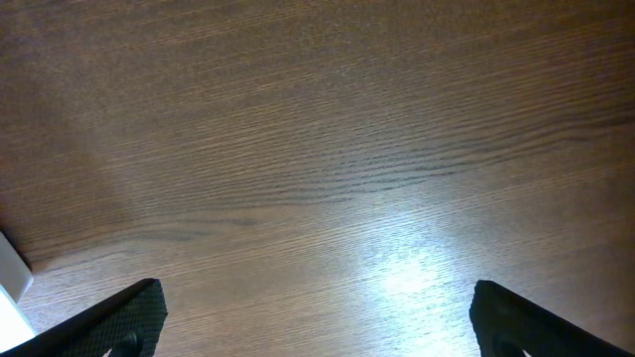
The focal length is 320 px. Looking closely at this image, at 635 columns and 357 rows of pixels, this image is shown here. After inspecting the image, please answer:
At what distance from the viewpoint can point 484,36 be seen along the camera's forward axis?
21.3 centimetres

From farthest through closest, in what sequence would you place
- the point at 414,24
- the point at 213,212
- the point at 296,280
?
the point at 296,280
the point at 213,212
the point at 414,24

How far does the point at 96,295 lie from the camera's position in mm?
253

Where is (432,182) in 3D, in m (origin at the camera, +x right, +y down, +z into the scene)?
(0.089, 0.004, 0.243)

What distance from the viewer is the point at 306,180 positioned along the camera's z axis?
236mm

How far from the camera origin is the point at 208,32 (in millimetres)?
201

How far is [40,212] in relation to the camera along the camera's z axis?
0.751 feet

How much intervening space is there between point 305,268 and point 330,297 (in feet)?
0.121

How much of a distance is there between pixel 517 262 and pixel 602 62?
0.163 metres

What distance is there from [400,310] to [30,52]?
32.7 centimetres

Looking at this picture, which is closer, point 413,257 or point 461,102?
point 461,102

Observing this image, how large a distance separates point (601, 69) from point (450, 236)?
0.521 feet

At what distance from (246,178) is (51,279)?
17.3 cm

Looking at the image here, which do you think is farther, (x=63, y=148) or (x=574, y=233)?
(x=574, y=233)

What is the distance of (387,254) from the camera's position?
260 mm

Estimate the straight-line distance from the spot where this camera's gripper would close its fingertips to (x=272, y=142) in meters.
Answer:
0.146

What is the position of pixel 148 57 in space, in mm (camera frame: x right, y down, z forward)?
(-105, -76, 202)

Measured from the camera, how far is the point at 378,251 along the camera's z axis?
0.259 meters

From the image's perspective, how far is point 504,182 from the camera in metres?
0.248

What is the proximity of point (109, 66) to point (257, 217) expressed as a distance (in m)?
0.139

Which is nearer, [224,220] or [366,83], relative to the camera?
[366,83]

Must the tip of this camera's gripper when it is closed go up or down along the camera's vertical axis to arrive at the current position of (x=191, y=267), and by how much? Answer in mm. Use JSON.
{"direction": "down", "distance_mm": 36}

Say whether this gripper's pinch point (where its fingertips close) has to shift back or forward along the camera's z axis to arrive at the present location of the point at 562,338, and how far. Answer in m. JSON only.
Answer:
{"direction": "back", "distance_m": 0.033}

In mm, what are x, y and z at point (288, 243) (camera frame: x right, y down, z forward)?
(-21, 52, 251)

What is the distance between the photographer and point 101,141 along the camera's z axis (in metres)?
0.216

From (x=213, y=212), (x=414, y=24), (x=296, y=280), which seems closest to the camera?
(x=414, y=24)

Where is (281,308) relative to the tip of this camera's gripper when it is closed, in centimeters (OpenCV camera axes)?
(-2.8, 7.6, 17.5)
